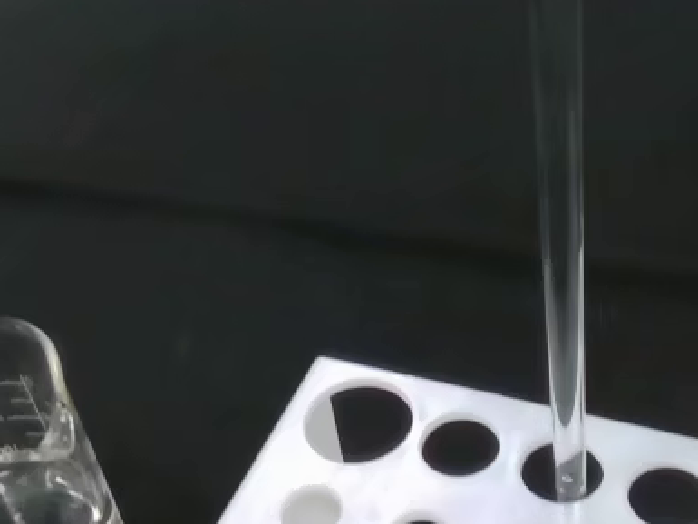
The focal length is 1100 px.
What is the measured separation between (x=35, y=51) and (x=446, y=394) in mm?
479

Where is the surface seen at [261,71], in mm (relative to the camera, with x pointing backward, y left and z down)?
(-657, 52, -114)

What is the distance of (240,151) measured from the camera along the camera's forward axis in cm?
59.4

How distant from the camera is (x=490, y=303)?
0.48 metres

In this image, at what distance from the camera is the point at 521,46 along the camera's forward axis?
0.64 meters

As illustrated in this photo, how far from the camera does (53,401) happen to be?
33.4cm

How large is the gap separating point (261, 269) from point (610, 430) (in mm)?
241

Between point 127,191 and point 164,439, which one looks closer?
point 164,439

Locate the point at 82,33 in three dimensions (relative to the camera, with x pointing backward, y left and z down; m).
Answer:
(-0.721, 0.173, -0.149)

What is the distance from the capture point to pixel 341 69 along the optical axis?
64.6 centimetres

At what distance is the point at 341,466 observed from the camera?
1.013ft

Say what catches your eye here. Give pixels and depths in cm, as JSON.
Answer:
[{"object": "white plastic test tube rack", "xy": [622, 523], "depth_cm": 28.3}]

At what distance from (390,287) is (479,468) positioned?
0.616 ft

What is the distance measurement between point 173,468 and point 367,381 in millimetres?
130

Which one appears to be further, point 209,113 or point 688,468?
point 209,113

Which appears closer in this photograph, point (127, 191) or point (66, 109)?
point (127, 191)

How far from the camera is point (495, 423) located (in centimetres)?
31.3

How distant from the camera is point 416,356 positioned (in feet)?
1.51
